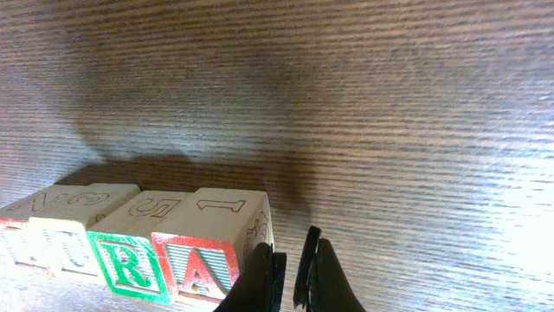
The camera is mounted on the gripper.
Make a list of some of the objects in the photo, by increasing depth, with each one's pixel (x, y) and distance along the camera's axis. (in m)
1. wooden alphabet block: [201, 250], 0.087 m
2. wooden alphabet block: [120, 243], 0.098 m
3. wooden alphabet block: [61, 226], 0.106 m
4. wooden alphabet block: [19, 252], 0.121 m

